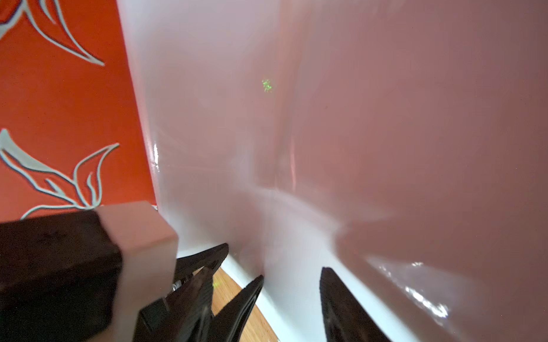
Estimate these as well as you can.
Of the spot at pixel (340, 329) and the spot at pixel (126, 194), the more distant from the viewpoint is the spot at pixel (126, 194).
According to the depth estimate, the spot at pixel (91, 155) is 17 inches from the camera.
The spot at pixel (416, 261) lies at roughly 3 inches from the camera.
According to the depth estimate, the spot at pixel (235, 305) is 5 inches from the camera.
